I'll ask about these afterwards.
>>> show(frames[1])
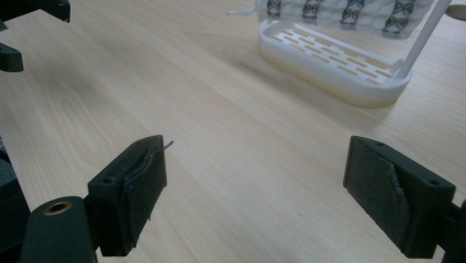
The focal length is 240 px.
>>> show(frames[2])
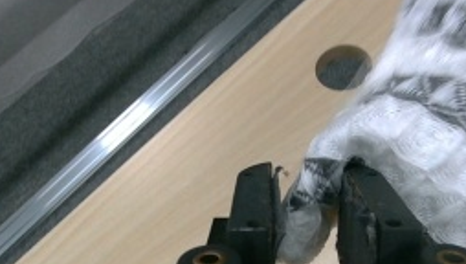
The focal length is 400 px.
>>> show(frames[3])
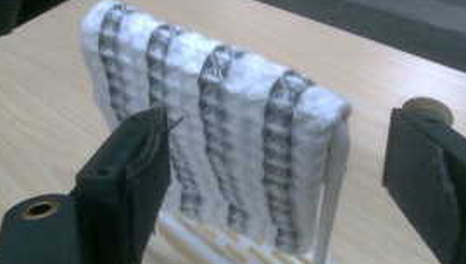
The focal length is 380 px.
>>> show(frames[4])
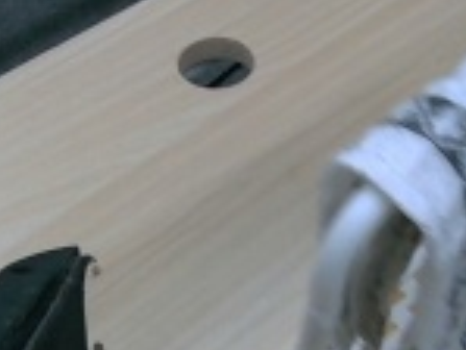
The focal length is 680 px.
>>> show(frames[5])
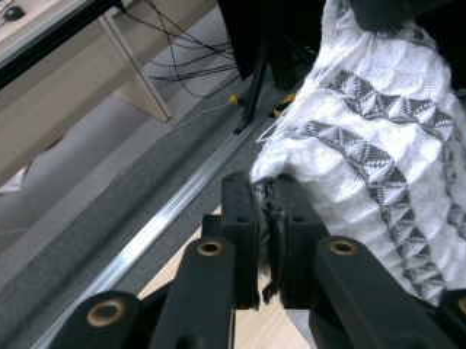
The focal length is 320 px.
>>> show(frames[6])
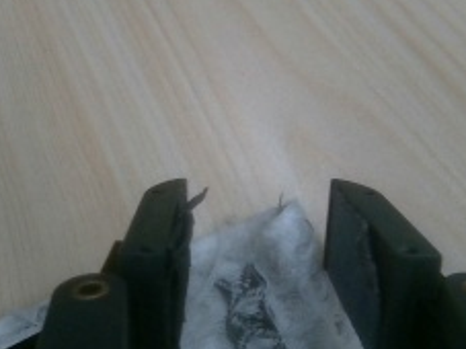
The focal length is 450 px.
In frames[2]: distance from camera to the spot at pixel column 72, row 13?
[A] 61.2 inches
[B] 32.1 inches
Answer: [A]
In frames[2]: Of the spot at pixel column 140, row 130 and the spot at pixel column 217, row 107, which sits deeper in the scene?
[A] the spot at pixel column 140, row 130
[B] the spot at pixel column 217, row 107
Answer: [A]
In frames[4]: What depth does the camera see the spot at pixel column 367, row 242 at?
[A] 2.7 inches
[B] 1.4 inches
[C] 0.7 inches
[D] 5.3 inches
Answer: [D]
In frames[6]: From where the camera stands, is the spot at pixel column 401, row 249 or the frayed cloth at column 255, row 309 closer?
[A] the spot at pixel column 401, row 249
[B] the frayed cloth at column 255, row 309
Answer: [A]
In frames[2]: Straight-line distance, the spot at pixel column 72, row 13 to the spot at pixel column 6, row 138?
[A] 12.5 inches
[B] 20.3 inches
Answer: [B]
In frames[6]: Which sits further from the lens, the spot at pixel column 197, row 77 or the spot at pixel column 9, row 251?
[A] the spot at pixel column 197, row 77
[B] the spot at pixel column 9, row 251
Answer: [A]
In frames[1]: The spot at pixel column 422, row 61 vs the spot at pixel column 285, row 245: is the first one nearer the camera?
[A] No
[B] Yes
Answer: [A]
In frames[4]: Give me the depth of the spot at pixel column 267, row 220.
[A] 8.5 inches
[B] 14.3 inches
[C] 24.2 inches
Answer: [B]
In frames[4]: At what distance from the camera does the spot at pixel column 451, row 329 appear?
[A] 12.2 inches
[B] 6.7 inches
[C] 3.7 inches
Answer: [B]
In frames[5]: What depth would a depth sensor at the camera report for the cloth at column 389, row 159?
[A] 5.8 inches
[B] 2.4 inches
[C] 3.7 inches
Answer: [C]
